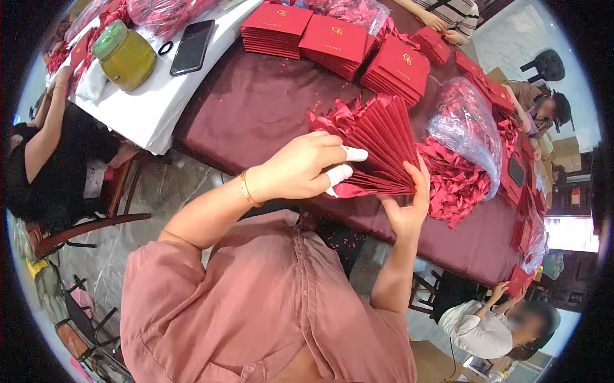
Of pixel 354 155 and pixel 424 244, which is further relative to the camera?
pixel 424 244

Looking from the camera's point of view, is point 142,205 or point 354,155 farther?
point 142,205

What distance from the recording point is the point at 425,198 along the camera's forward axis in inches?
10.54

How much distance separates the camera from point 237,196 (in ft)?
0.793

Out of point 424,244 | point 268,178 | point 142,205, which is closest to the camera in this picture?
point 268,178

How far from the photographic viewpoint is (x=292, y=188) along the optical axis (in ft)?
0.791

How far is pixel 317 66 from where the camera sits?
0.408 meters

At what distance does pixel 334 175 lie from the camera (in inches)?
9.61

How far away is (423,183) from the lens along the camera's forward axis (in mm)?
264

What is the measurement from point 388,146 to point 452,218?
36.5 cm

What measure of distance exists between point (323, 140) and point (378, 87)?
0.903ft

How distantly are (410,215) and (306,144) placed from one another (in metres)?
0.197

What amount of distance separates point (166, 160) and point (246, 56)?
980mm

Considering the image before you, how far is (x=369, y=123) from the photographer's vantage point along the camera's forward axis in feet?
0.893

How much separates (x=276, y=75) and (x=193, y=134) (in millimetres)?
224

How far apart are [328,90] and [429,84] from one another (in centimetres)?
35.9

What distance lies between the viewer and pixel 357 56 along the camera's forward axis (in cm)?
33.5

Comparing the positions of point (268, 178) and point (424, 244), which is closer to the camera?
point (268, 178)

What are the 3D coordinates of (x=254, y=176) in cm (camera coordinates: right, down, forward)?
(-6.7, -1.8, 24.4)

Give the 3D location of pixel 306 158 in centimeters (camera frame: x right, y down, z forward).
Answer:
(-0.1, -3.8, 22.8)

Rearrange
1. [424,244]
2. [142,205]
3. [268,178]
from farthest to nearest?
[142,205] → [424,244] → [268,178]

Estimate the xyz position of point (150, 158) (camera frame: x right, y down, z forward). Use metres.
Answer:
(-0.989, -0.204, 0.931)

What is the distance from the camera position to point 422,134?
1.483 feet
